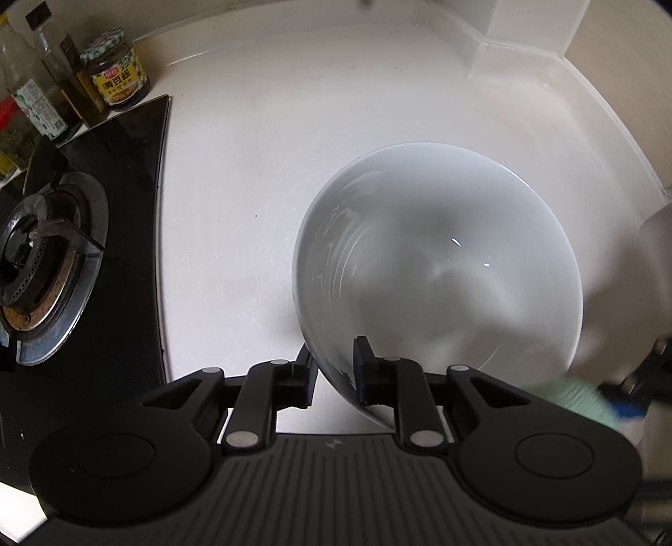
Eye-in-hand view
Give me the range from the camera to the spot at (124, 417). approx. 57 millimeters
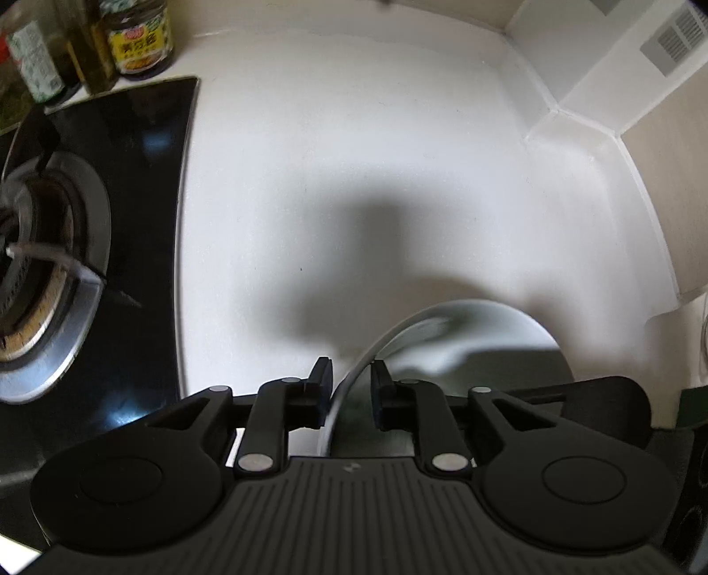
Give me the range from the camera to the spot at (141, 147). approx. 200 millimeters
